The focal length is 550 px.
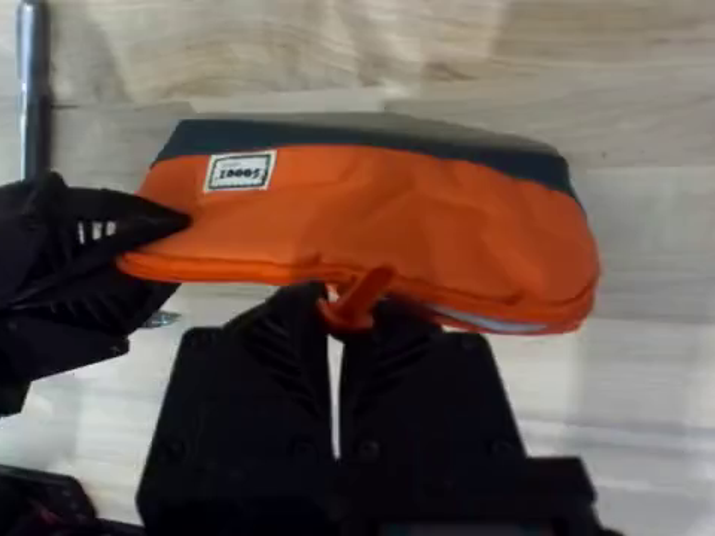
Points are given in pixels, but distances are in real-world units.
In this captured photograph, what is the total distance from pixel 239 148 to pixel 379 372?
0.16 metres

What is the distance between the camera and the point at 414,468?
0.10 m

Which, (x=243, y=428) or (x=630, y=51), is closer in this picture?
(x=243, y=428)

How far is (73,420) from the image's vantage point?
49.4 centimetres

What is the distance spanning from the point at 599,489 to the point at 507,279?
257 mm

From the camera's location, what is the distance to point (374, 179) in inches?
9.18

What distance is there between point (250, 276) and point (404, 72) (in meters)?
0.12

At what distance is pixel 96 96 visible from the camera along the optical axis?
0.986 ft

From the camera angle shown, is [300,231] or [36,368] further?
[36,368]

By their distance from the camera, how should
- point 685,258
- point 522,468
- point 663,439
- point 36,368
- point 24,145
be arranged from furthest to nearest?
point 663,439
point 24,145
point 685,258
point 36,368
point 522,468

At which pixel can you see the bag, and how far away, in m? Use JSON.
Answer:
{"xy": [368, 224], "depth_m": 0.223}

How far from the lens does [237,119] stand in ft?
0.95

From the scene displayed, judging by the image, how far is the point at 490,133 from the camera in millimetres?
266

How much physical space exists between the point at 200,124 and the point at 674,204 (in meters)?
0.24

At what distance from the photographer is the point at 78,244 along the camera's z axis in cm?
22.7

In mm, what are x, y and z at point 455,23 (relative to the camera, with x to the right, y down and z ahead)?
(43, -109, 242)

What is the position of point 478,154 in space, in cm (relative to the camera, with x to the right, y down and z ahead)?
(5.6, -5.3, 25.5)

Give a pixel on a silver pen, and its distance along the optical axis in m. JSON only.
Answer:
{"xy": [32, 75], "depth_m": 0.291}

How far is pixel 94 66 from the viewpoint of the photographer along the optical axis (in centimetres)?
29.1
